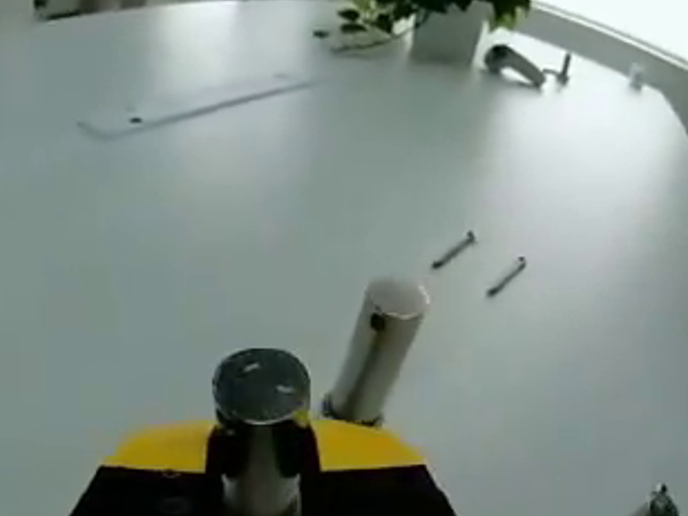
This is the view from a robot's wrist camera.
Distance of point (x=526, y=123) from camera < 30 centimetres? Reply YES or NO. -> NO.
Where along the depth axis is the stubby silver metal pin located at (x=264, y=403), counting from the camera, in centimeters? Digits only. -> 9.0
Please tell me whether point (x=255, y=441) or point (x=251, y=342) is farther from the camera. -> point (x=251, y=342)
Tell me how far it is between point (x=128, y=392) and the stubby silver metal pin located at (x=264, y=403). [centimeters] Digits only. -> 10.8
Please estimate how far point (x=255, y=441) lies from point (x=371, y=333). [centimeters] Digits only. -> 6.5
